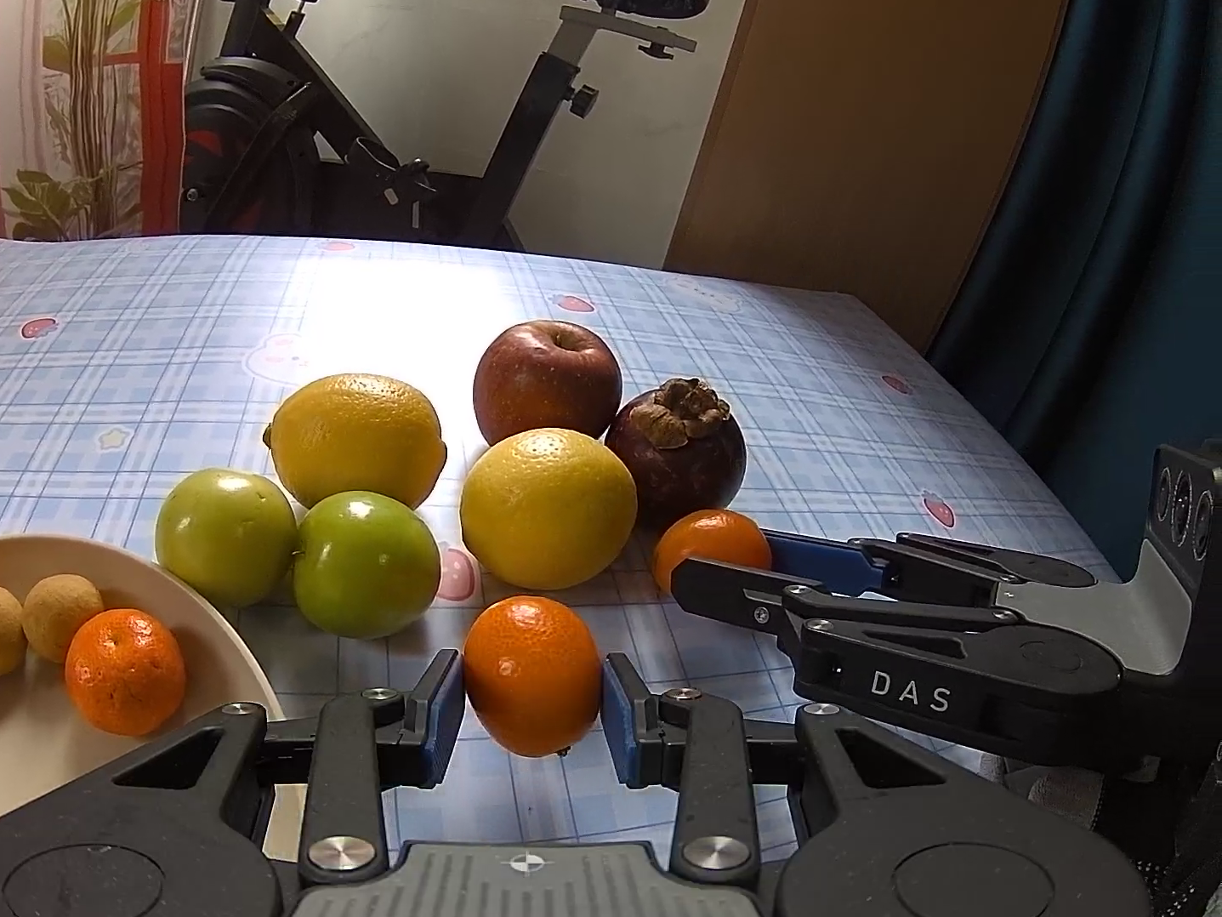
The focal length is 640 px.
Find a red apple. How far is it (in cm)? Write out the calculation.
Position in the image: (546, 381)
Edges: (473, 385), (620, 375)
Size in the image = √((620 - 473)² + (385 - 375)²) = 147 px
Physical size ≈ 6.0 cm
Depth = focal length × physical size / size in the image = 640 × 6.0 / 147 = 26.1 cm
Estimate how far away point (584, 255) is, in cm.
122.8
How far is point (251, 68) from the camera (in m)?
0.82
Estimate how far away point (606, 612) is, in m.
0.23
